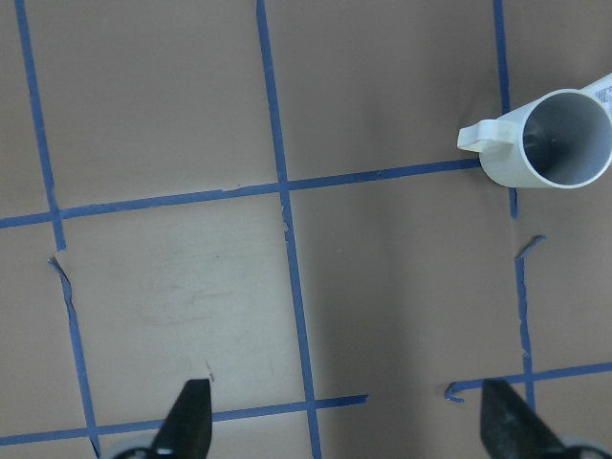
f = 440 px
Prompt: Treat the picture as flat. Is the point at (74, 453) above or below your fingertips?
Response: below

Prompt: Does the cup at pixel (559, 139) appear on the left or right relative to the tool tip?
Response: right

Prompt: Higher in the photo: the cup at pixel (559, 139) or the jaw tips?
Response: the cup at pixel (559, 139)

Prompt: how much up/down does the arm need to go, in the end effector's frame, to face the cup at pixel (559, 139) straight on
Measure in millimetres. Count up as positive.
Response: +116

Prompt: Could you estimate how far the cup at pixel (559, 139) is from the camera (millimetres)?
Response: 437

